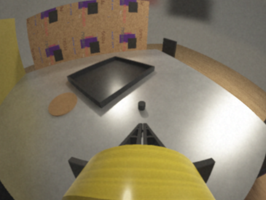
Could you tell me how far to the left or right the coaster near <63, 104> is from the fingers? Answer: 22.4 cm to the left to line up with the coaster near <63, 104>.
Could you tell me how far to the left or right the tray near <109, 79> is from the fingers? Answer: 12.0 cm to the left to line up with the tray near <109, 79>.
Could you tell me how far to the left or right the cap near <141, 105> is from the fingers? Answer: 0.4 cm to the left to line up with the cap near <141, 105>.
